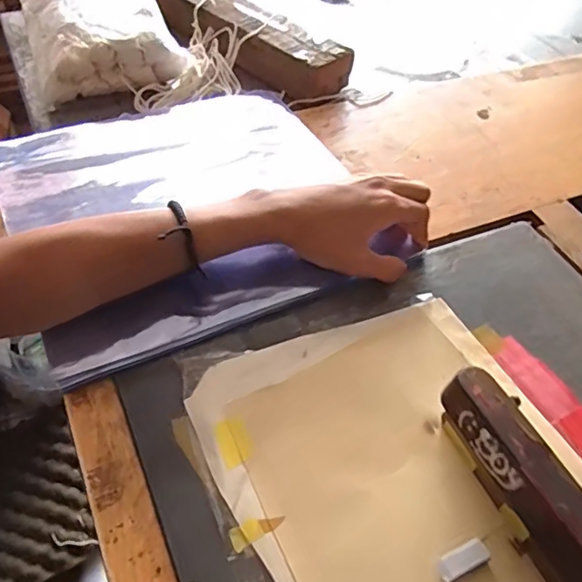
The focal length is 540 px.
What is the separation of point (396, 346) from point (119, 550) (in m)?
0.23

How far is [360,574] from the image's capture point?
0.31 meters

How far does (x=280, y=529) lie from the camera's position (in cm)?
32.0

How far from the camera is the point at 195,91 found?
0.60 meters

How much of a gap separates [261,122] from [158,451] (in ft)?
1.35

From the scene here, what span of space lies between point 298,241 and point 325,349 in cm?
8.5

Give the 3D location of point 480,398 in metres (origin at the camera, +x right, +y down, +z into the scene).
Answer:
(0.110, 0.063, 0.329)

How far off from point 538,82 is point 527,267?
345mm

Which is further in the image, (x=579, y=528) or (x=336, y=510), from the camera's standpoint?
(x=336, y=510)

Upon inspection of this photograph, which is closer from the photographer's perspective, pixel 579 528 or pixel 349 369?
pixel 579 528

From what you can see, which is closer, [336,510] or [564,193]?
[336,510]

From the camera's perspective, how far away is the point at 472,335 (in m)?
0.43

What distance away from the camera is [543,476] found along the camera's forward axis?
0.30 metres

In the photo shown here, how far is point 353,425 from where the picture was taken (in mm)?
364

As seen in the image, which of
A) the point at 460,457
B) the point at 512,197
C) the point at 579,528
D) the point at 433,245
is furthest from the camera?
the point at 512,197

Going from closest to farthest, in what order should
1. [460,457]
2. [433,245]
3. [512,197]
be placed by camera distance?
[460,457], [433,245], [512,197]

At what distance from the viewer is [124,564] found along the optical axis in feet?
0.99

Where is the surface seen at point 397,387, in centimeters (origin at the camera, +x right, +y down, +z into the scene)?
(7.3, 6.7, 38.5)

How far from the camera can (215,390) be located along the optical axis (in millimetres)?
366

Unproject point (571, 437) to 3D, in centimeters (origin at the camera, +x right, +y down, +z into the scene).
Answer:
(19.1, 10.0, 38.9)

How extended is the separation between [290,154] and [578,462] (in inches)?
16.85

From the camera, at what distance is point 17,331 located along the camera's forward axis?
36.0 centimetres

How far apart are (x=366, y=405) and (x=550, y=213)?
0.994 ft
